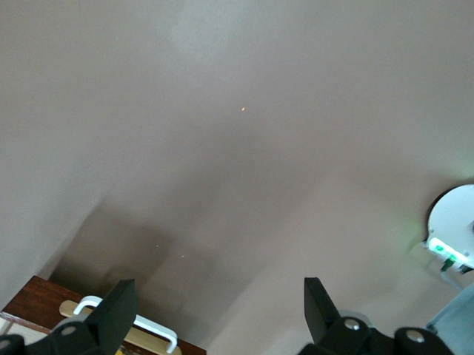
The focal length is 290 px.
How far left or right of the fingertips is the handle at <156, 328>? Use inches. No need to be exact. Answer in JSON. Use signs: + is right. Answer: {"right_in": -5}
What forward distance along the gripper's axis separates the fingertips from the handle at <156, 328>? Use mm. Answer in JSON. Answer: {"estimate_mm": 260}
